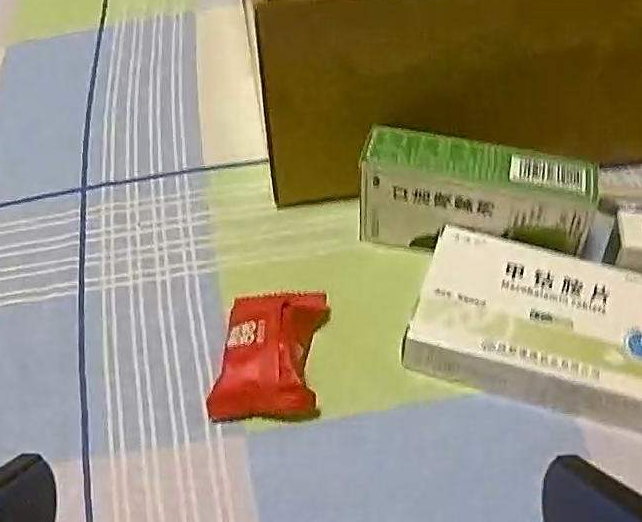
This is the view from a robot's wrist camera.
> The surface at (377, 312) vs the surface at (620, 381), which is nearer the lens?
Looking at the surface at (377, 312) and the surface at (620, 381), what sits nearer the lens is the surface at (620, 381).
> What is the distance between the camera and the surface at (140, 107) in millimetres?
In this image, the depth of the surface at (140, 107) is roughly 463 mm.
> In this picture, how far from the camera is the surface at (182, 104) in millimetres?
The surface at (182, 104) has a depth from the camera of 464 mm.
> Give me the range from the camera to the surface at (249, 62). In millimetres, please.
Seen from the camera, the surface at (249, 62) lies at a depth of 487 mm.
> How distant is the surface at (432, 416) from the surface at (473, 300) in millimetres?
The surface at (473, 300) and the surface at (432, 416) sit about 56 mm from each other.
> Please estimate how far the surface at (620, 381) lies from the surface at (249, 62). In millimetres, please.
The surface at (249, 62) lies at a distance from the surface at (620, 381) of about 315 mm.
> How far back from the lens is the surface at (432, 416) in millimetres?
Along the camera's viewing axis, the surface at (432, 416) is 325 mm out.
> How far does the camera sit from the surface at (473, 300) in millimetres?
Seen from the camera, the surface at (473, 300) lies at a depth of 337 mm.
